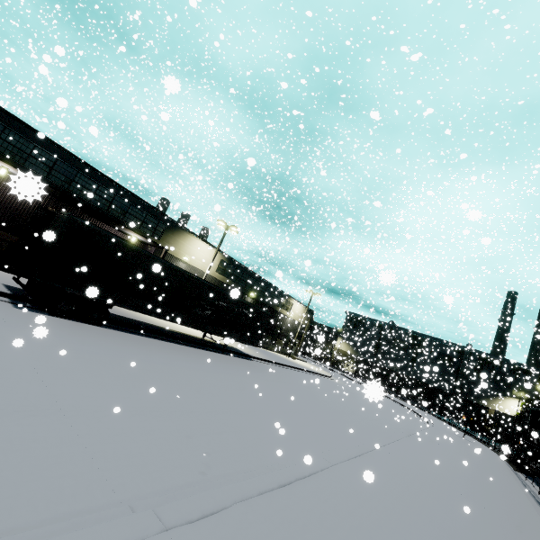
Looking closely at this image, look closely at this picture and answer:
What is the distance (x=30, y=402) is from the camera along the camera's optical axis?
5025mm

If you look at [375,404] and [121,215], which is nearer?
[121,215]

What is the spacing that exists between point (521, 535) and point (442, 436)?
1636cm

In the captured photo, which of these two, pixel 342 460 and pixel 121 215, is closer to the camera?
pixel 342 460

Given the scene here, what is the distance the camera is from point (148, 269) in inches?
549

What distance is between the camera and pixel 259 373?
17.7m

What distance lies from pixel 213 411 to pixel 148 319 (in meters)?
12.4

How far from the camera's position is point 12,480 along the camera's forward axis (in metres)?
3.37

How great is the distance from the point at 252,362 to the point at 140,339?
9958 millimetres

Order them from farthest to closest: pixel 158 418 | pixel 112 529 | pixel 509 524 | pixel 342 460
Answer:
pixel 509 524 > pixel 342 460 > pixel 158 418 > pixel 112 529

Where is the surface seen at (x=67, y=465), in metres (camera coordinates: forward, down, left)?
(3.93, 2.68, 2.77)

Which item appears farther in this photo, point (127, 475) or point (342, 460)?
point (342, 460)

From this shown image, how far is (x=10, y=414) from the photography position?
450cm

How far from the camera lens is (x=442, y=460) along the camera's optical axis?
43.6ft

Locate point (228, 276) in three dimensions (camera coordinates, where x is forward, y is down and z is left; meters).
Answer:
(31.18, 0.78, 4.55)

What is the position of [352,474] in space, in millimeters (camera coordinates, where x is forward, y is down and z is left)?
(7083, 5052, -2022)

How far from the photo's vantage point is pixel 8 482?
3.31 metres

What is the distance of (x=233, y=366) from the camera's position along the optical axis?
16.5 metres

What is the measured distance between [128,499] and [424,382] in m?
76.8

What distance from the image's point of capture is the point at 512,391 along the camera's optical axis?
191 feet

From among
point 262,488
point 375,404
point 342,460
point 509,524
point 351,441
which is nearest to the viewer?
point 262,488

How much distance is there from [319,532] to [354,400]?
21.5 meters

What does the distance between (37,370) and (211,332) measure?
11974mm
